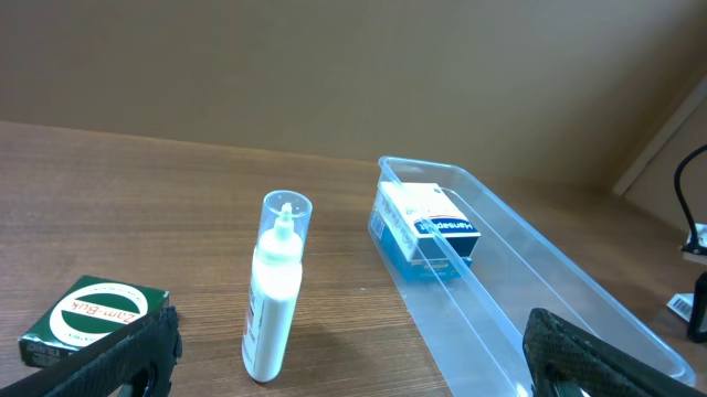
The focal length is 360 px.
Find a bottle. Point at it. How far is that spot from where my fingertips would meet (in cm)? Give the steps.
Where the fingertips would meet: pixel (350, 326), depth: about 9.5 cm
Bottle: pixel (276, 271), depth: about 21.4 cm
Ahead = object depth - fingertip depth = 21.4 - 9.5 = 11.9 cm
Right of the fingertips: about -4.5 cm
Down from the fingertips: about 1.0 cm
Straight-line distance = sqrt(ahead^2 + right^2 + down^2) = sqrt(11.9^2 + (-4.5)^2 + 1.0^2) = 12.8 cm
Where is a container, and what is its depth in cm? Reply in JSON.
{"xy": [470, 309], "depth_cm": 27.2}
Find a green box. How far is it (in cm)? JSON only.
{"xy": [102, 303], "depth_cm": 25.3}
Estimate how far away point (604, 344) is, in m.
0.071
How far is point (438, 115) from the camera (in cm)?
67.4
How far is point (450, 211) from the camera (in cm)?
41.0
